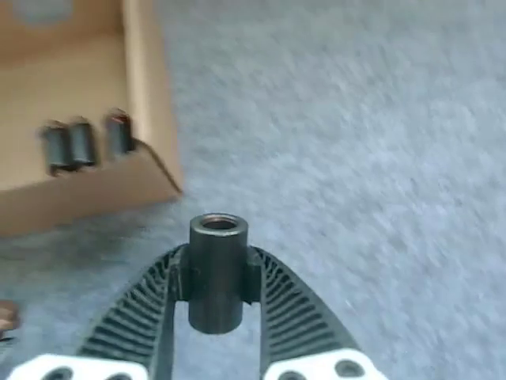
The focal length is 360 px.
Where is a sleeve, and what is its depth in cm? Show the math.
Position in the image: (217, 297)
Edge pixels: (218, 333), (219, 213)
Size in the image = √((219 − 218)² + (333 − 213)²) = 120 px
Actual size ≈ 4.0 cm
Depth = focal length × actual size ÷ size in the image = 360 × 4.0 ÷ 120 = 12.0 cm
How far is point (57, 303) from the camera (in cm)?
23.5
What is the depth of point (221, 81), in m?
0.279
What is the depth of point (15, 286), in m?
0.245
